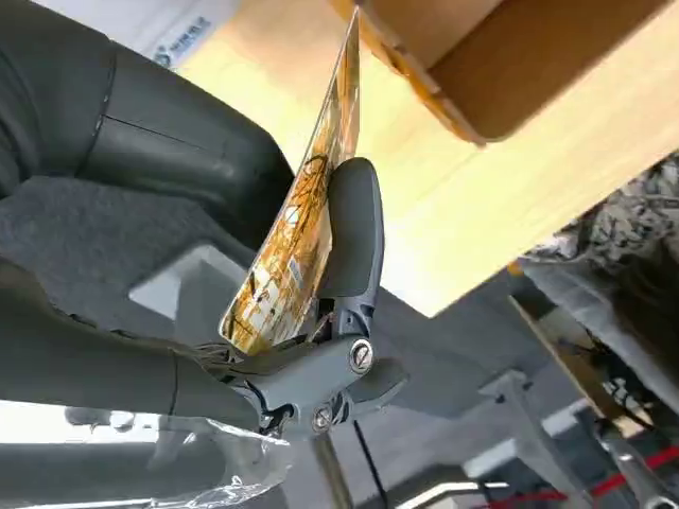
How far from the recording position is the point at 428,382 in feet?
10.450

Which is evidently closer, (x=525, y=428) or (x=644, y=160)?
(x=644, y=160)

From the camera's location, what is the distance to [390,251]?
47.6 centimetres

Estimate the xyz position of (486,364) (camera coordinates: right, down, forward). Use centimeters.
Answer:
(104.7, 78.8, 334.5)

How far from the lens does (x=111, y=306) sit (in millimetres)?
1506

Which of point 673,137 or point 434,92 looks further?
point 673,137

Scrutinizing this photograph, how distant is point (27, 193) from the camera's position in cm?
110.3

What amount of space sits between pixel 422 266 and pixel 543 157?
0.163 meters

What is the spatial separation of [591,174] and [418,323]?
6.594ft

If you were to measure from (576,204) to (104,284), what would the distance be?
4.451ft

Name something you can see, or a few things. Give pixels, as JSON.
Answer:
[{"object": "yellow-orange printed card", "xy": [286, 256]}]

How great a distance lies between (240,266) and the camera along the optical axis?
5.116ft

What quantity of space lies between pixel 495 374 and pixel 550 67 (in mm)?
3734

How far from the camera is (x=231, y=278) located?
1.569 m

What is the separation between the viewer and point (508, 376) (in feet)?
11.983

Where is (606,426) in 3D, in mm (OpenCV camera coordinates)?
(987, 641, 1745)

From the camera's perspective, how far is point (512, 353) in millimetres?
3405
